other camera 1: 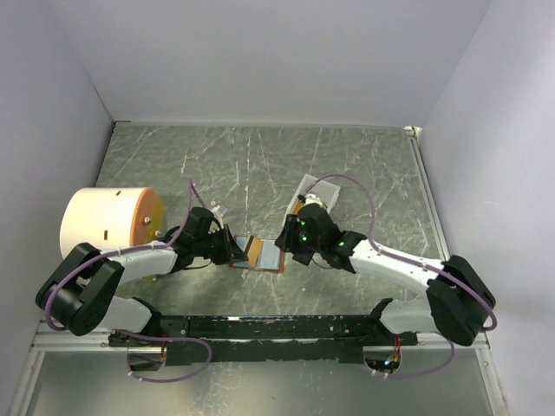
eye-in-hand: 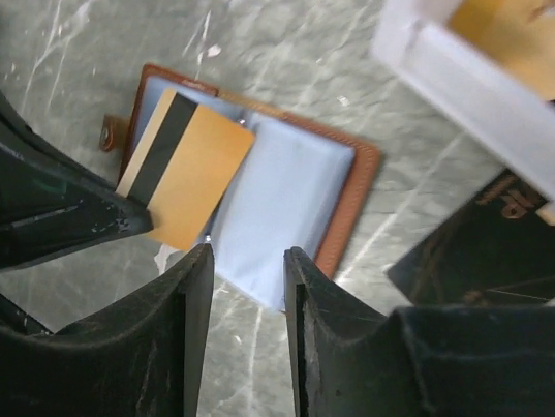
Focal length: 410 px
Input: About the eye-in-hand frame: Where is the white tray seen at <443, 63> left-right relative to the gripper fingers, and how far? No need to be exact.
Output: Right 66 millimeters.
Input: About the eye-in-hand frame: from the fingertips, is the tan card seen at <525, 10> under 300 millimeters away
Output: Yes.
